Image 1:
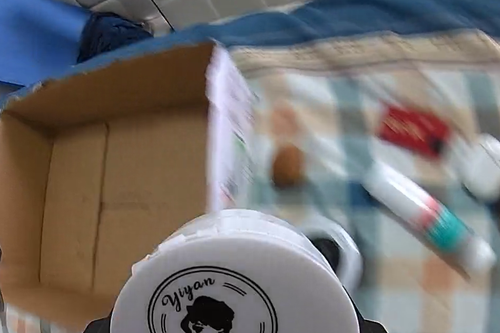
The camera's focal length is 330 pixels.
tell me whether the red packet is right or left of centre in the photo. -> right
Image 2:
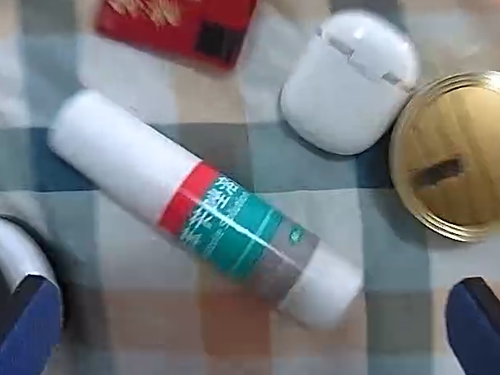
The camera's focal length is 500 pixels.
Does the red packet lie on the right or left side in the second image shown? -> left
